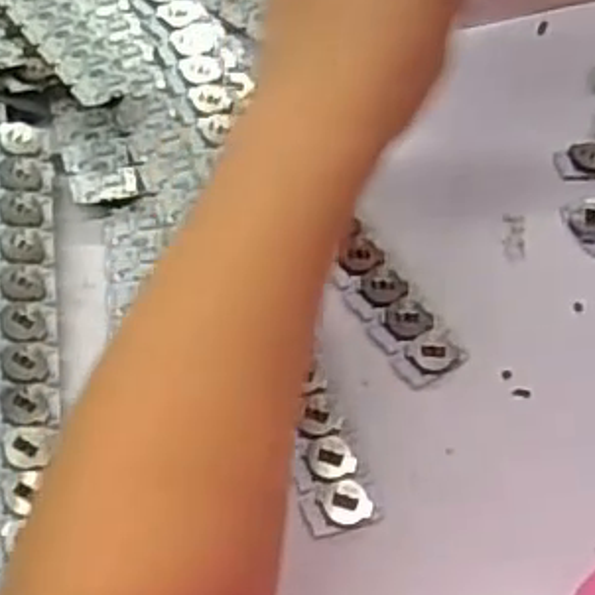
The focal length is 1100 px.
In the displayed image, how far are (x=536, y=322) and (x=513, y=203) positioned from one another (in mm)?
61

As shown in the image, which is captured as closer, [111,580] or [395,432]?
[111,580]

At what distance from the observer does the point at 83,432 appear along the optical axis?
13.12 inches

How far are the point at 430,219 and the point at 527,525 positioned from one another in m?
0.141

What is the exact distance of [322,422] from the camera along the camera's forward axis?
1.454ft

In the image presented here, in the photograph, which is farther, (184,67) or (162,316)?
(184,67)

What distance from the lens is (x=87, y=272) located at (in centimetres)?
48.1

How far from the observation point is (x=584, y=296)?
0.482 m

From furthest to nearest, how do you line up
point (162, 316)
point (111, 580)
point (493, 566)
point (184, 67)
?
point (184, 67) → point (493, 566) → point (162, 316) → point (111, 580)

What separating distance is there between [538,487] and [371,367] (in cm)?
8.0

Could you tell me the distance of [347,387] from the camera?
45.3 cm

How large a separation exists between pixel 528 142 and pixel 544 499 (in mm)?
173

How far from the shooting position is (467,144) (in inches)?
20.54

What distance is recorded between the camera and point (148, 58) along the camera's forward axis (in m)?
0.531

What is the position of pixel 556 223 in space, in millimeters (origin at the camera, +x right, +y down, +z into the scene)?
(116, -34, 501)

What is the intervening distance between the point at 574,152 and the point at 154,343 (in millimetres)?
252

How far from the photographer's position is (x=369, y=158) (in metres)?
0.390

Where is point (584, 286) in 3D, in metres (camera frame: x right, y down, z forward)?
(0.124, -0.005, 0.484)

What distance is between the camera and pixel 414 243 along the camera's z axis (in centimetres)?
49.0

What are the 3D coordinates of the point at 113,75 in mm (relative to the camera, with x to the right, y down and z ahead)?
(-84, -102, 495)

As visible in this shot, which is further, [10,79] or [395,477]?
[10,79]

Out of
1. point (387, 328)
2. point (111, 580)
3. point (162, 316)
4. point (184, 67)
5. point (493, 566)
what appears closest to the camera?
point (111, 580)

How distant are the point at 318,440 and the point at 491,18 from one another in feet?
0.820
